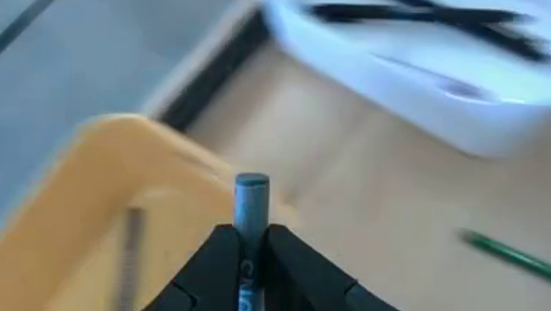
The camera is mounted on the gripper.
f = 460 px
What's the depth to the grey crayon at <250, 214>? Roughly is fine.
The grey crayon at <250, 214> sits about 98 millimeters away.

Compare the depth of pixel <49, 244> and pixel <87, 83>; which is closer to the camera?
It's pixel <49, 244>.

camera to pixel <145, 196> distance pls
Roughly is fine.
It's about 319 millimeters away.

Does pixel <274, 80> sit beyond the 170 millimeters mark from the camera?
Yes

